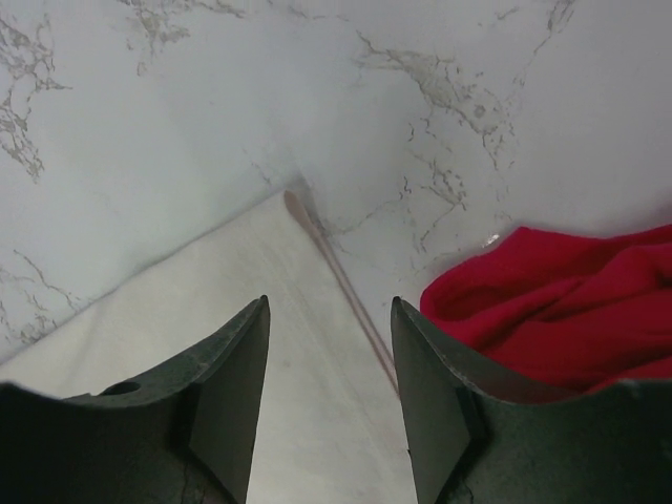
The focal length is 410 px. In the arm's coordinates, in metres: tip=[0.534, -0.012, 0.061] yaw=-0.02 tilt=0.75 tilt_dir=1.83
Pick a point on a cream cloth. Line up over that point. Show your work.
Cream cloth: pixel (330, 446)
Spot straight below the gripper: (352, 283)
Error right in the picture ≈ -0.012 m
Error up in the picture ≈ -0.088 m
Picture right, in the arm's axes = (cos(yaw), sin(yaw)) = (cos(-0.02), sin(-0.02)) = (1.000, -0.020)
Picture up, in the arm's axes = (-sin(yaw), cos(yaw)) = (0.020, 1.000)
Move = error right · picture right + error up · picture up = -0.012 · (1.000, -0.020) + (-0.088) · (0.020, 1.000) = (-0.014, -0.088) m
New position = tip + move = (0.534, -0.012) + (-0.014, -0.088) = (0.520, -0.100) m
Length of the move = √((-0.014)² + (-0.088)²) = 0.089 m
Lined up before moving (within 0.02 m)? 0.089 ≥ 0.02, so no
